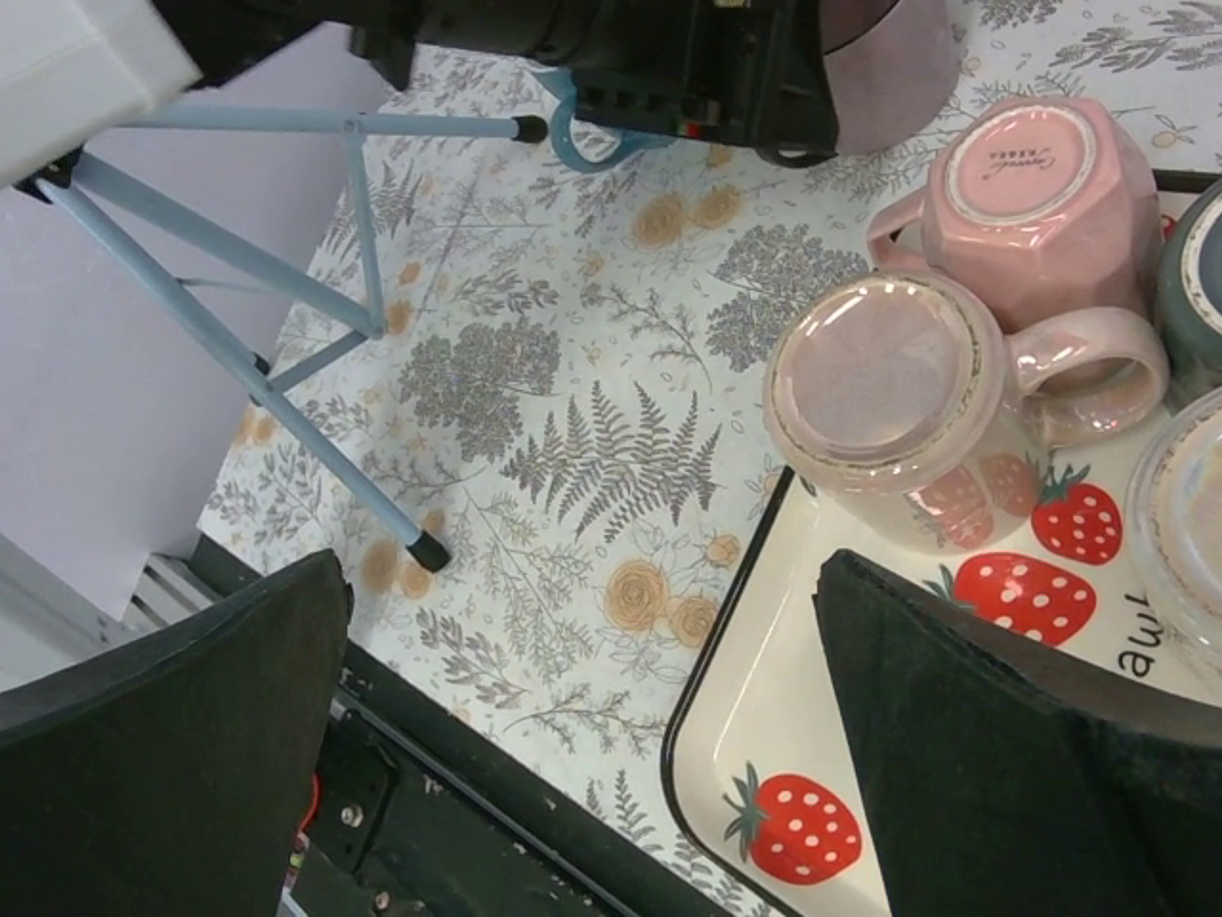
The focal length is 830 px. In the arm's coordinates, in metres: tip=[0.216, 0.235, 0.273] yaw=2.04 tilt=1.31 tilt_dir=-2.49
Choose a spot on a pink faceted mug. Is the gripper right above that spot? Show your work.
Pink faceted mug: pixel (1033, 209)
Spot straight below the gripper: (950, 695)
Gap right in the picture ≈ 0.076 m
Gap up in the picture ≈ 0.144 m
Picture right, in the arm's axes = (cos(yaw), sin(yaw)) = (cos(2.04), sin(2.04)) = (-0.452, 0.892)
Picture up, in the arm's axes = (-sin(yaw), cos(yaw)) = (-0.892, -0.452)
Move = gap right × picture right + gap up × picture up = 0.076 × (-0.452, 0.892) + 0.144 × (-0.892, -0.452) = (-0.163, 0.003) m
Target = tip + move = (0.216, 0.235) + (-0.163, 0.003) = (0.053, 0.238) m
Length of the move = √((-0.163)² + 0.003²) = 0.163 m
Lined up (within 0.02 m)? 0.163 ≥ 0.02, so no
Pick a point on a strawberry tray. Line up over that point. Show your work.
Strawberry tray: pixel (764, 801)
Spot straight below the gripper: (950, 695)
Gap right in the picture ≈ -0.088 m
Gap up in the picture ≈ -0.042 m
Picture right, in the arm's axes = (cos(yaw), sin(yaw)) = (cos(2.04), sin(2.04)) = (-0.452, 0.892)
Picture up, in the arm's axes = (-sin(yaw), cos(yaw)) = (-0.892, -0.452)
Move = gap right × picture right + gap up × picture up = -0.088 × (-0.452, 0.892) + (-0.042) × (-0.892, -0.452) = (0.077, -0.060) m
Target = tip + move = (0.216, 0.235) + (0.077, -0.060) = (0.293, 0.175) m
Length of the move = √(0.077² + (-0.060)²) = 0.098 m
Already lined up (within 0.02 m)? 0.098 ≥ 0.02, so no
